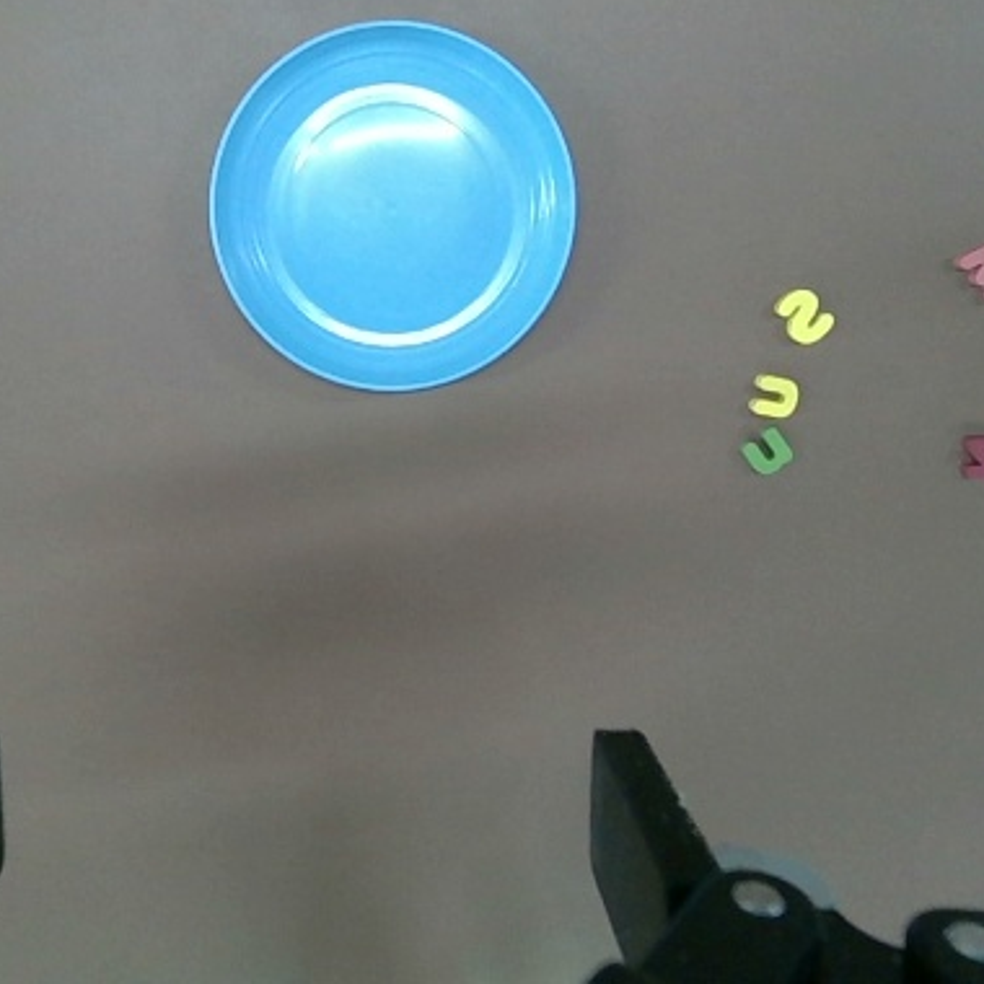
You're trying to reach the blue plate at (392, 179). Move left or right? Right.
Give the along-axis distance from the fingertip plane to the blue plate. Roughly is fine. Approx. 405 mm.
